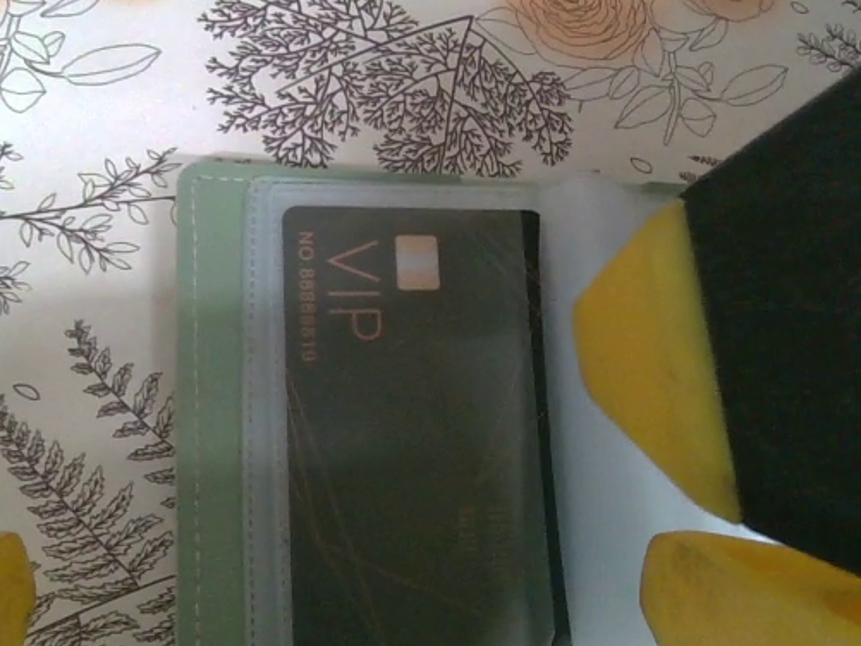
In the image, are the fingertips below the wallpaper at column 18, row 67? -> yes
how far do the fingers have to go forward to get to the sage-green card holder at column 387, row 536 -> 0.023 metres
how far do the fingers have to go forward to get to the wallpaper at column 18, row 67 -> 0.078 metres
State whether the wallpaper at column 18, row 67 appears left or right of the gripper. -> left
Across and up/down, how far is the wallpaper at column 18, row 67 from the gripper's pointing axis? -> left by 0.071 metres and up by 0.058 metres
